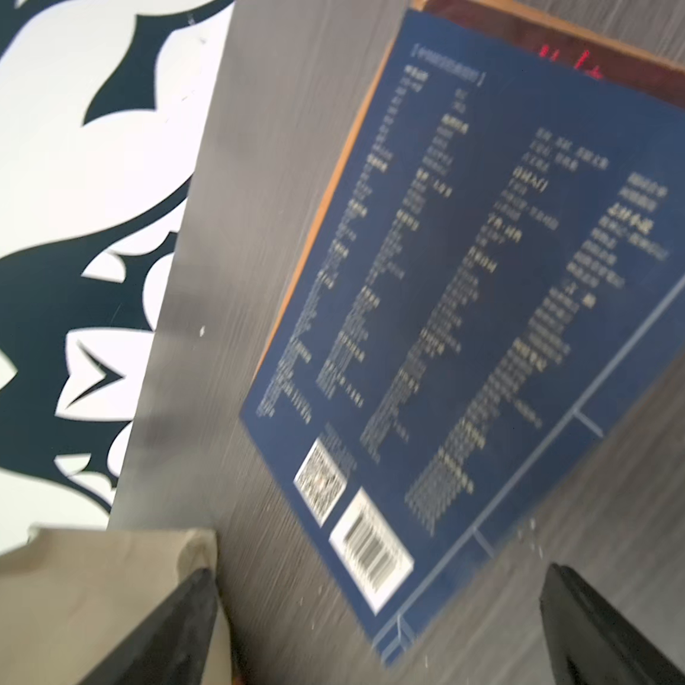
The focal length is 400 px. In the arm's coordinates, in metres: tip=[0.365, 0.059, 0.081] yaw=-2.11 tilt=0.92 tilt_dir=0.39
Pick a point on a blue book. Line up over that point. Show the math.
Blue book: at (516, 276)
Going straight down, the gripper lands at: (529, 516)
Offset right in the image: about -0.004 m
Offset up in the image: about 0.080 m
Image right, in the arm's axes = (cos(yaw), sin(yaw)) = (cos(-2.11), sin(-2.11)) = (-0.513, -0.858)
Image up, in the arm's axes = (-sin(yaw), cos(yaw)) = (0.858, -0.513)
Move = offset right * image right + offset up * image up = -0.004 * (-0.513, -0.858) + 0.080 * (0.858, -0.513) = (0.071, -0.038) m
Goal = tip + move = (0.365, 0.059) + (0.071, -0.038) = (0.436, 0.021) m
Distance to move = sqrt(0.071^2 + (-0.038)^2) = 0.081 m
Lined up before moving (within 0.02 m)? 0.081 >= 0.02, so no
